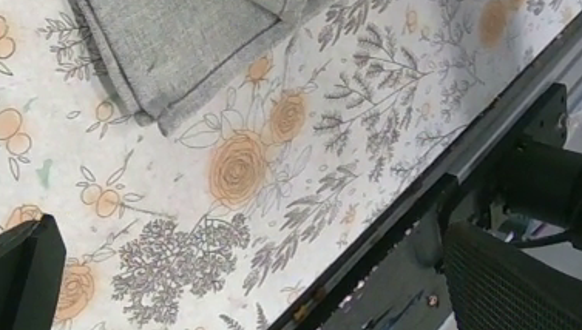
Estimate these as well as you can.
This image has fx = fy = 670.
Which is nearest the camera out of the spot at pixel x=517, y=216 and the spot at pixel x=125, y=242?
spot at pixel x=125, y=242
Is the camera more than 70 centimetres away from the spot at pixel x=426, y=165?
no
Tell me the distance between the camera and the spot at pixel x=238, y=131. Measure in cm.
33.8
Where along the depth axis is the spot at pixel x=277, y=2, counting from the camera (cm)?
33.1
